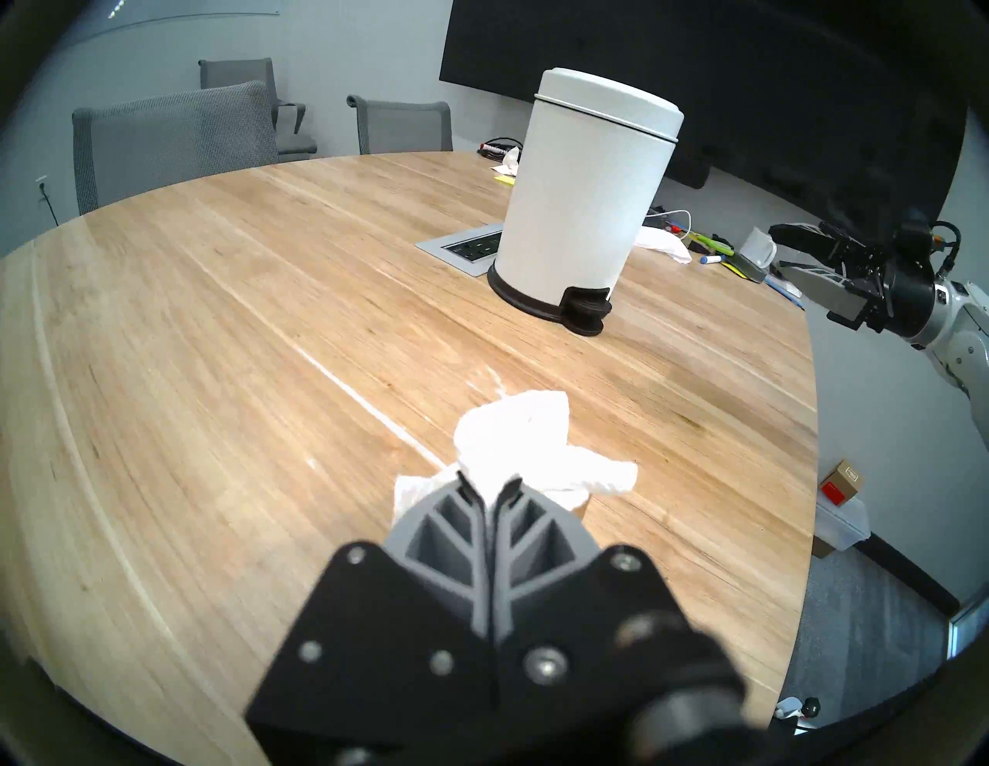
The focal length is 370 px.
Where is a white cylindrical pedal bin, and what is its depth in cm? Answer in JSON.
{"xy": [599, 136], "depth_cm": 34.9}
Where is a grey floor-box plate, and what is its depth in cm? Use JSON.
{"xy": [468, 251], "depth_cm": 58.7}
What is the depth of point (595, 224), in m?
0.41
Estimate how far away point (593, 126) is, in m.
0.34
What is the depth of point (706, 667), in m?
0.05
